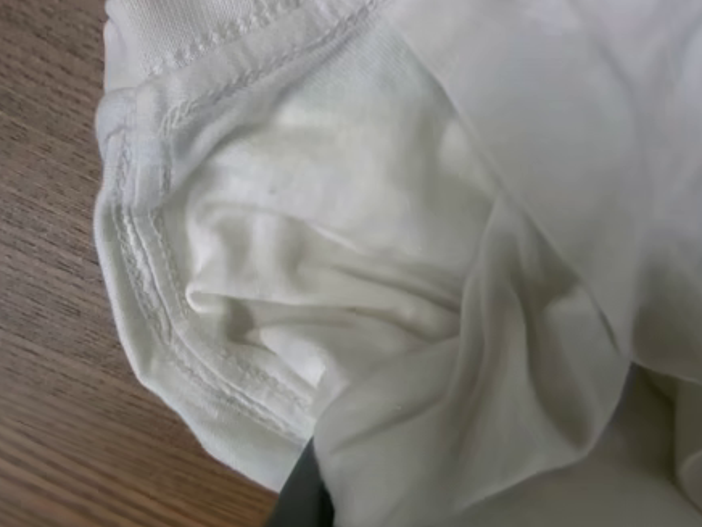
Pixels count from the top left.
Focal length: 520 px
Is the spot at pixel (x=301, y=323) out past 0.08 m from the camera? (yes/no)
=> yes
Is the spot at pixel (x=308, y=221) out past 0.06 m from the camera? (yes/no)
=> yes
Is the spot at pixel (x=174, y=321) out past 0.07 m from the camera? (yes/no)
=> yes
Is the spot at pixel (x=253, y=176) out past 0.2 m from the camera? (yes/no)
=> no
